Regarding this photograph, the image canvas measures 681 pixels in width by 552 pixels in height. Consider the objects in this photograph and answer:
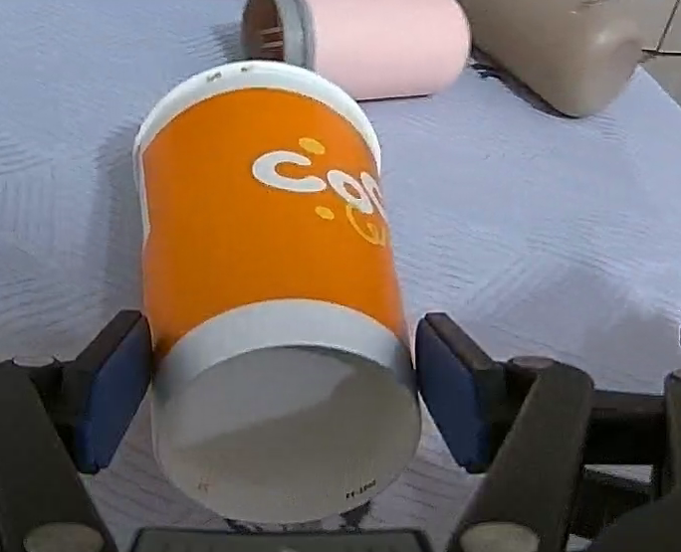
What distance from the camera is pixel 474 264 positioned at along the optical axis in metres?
0.322

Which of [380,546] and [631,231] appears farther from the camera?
[631,231]

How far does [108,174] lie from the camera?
12.18 inches

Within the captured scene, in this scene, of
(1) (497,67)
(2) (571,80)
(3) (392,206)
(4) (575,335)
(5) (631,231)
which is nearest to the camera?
(4) (575,335)

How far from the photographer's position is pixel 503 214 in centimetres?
35.1

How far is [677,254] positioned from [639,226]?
0.026 metres

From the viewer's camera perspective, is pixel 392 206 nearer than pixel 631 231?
Yes

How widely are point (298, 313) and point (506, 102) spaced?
12.70 inches

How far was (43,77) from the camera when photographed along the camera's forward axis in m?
0.343

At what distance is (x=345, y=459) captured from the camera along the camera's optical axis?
0.153 meters

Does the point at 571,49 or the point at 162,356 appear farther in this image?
the point at 571,49

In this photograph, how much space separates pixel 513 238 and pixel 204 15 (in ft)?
0.748

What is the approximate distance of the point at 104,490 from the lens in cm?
21.3

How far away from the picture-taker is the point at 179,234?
0.542 ft

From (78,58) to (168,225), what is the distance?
0.236 m

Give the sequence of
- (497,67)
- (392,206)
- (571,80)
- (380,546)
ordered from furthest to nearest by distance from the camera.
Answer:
1. (497,67)
2. (571,80)
3. (392,206)
4. (380,546)

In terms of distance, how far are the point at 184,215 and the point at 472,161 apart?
0.238 m

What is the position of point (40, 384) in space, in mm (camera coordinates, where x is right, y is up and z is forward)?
(-44, -17, 104)

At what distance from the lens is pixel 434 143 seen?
37.9cm

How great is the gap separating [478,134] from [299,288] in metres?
0.272

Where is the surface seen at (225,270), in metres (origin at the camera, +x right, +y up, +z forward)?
(-0.024, 0.001, 0.152)

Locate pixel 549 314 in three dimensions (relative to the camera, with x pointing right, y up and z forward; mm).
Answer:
(89, -18, 311)

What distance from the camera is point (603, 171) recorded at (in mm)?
399
